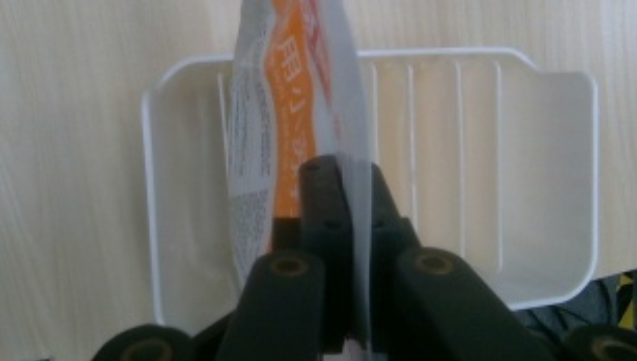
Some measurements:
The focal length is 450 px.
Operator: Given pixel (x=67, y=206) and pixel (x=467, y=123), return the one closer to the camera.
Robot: Pixel (x=67, y=206)
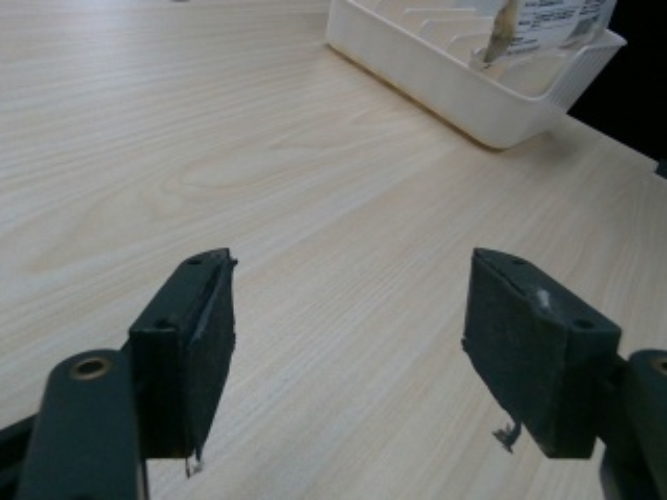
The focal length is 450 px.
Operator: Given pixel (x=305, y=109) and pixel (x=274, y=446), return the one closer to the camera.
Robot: Pixel (x=274, y=446)
